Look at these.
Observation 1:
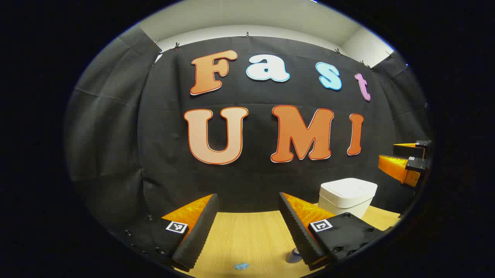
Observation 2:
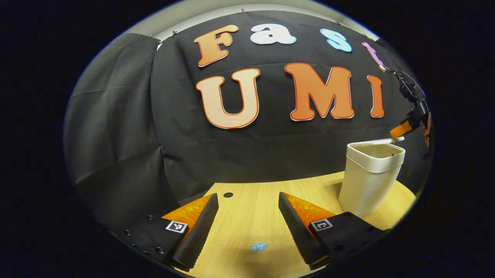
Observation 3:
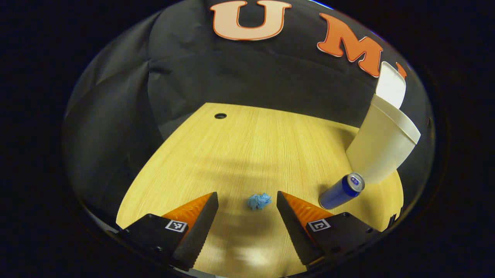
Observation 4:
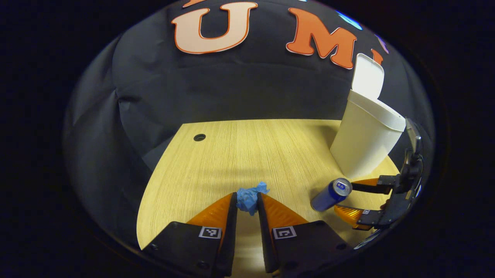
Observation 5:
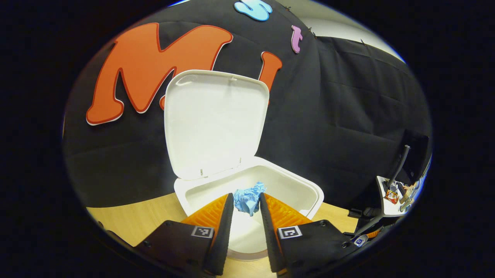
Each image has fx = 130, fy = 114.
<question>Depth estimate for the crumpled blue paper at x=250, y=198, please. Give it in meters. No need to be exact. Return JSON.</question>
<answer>{"value_m": 0.13}</answer>
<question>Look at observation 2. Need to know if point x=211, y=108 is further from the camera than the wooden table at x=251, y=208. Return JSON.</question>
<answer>{"value": true}</answer>
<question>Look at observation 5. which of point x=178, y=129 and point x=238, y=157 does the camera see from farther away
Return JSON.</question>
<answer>{"value": "point x=238, y=157"}</answer>
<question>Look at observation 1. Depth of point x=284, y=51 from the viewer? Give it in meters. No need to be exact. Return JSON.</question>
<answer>{"value_m": 0.57}</answer>
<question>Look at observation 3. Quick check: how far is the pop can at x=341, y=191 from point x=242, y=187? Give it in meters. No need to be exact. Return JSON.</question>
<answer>{"value_m": 0.20}</answer>
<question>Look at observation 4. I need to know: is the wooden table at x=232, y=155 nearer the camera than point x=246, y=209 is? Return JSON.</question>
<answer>{"value": false}</answer>
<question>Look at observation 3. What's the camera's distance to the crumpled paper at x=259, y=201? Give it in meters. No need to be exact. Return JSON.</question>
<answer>{"value_m": 0.21}</answer>
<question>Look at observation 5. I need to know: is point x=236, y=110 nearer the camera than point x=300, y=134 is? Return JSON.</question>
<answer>{"value": true}</answer>
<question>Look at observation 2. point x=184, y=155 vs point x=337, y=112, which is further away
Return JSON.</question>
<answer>{"value": "point x=184, y=155"}</answer>
